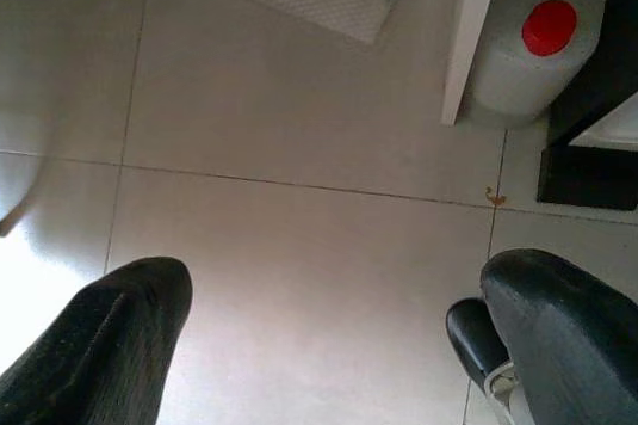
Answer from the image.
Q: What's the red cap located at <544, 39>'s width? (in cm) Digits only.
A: 4.2
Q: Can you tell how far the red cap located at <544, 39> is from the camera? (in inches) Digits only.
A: 16.3
